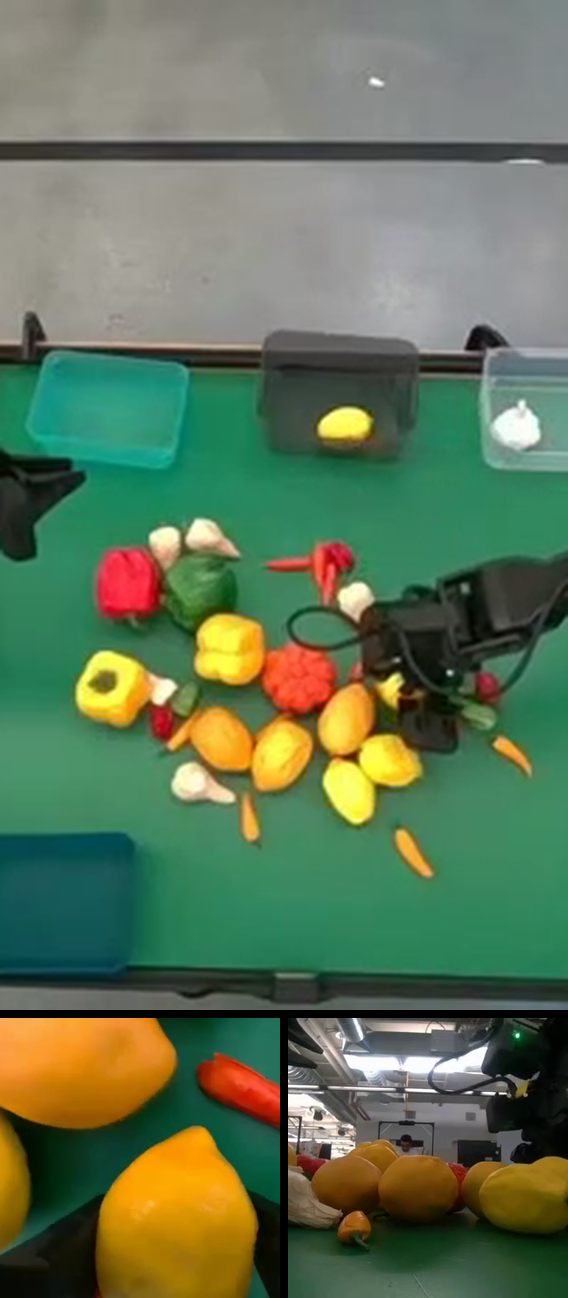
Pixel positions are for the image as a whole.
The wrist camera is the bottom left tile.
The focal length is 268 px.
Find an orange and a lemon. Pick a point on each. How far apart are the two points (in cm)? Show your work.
Orange: pixel (48, 1062), depth ≈ 6.8 cm
Lemon: pixel (176, 1222), depth ≈ 7.2 cm
Difference across the image ≈ 5.4 cm
Depth difference = 7.2 - 6.8 = 0.4 cm
Straight-line distance = √(difference across the image² + depth difference²) = √(5.4² + 0.4²) = 5.4 cm
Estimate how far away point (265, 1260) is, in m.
0.086
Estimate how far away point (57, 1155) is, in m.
0.129
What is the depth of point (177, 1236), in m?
0.072
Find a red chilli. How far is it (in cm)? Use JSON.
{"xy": [270, 1102], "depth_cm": 10.0}
